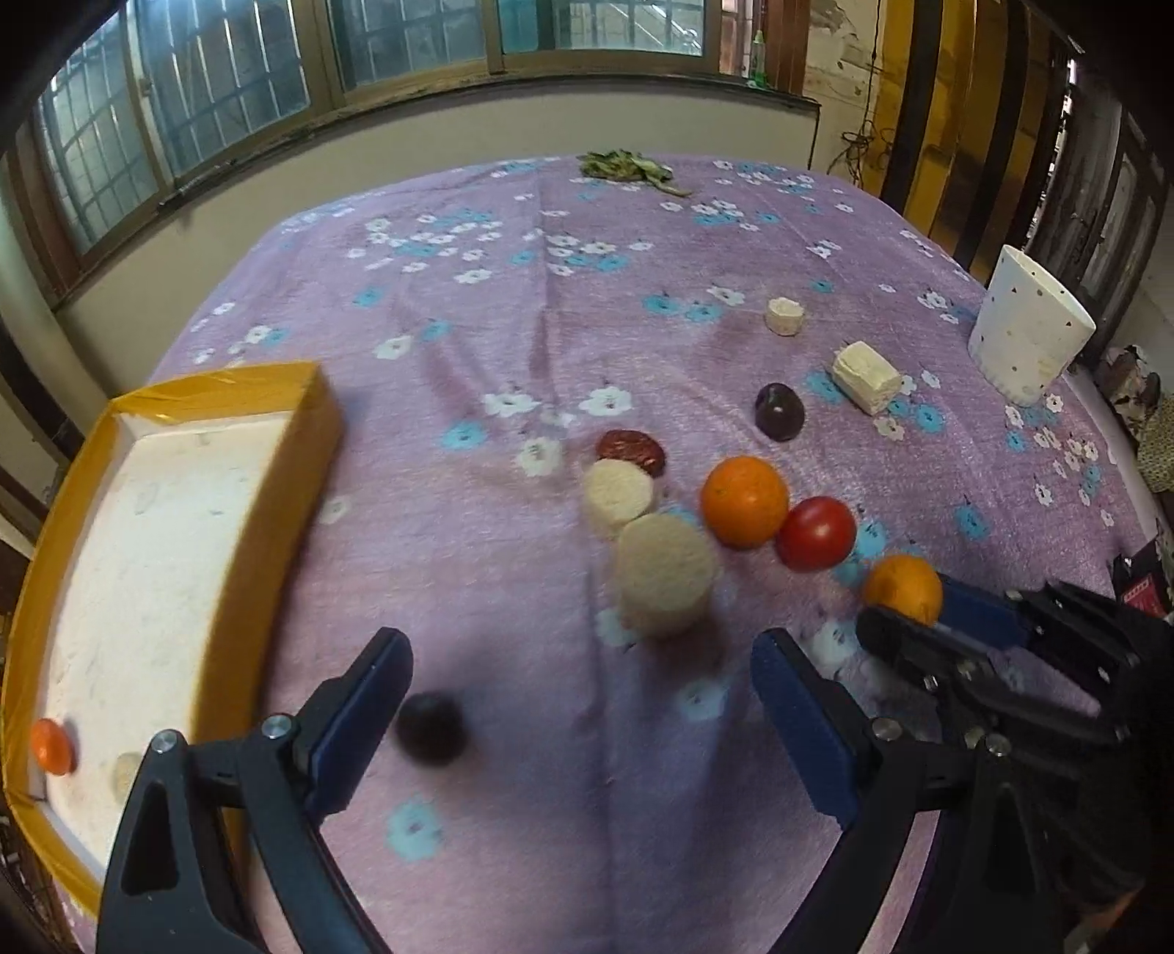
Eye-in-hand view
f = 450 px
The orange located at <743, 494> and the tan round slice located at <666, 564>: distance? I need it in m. about 0.041m
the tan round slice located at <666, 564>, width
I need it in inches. about 1.3in
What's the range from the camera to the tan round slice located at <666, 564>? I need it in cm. about 14.2cm
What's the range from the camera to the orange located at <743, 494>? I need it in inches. about 6.1in
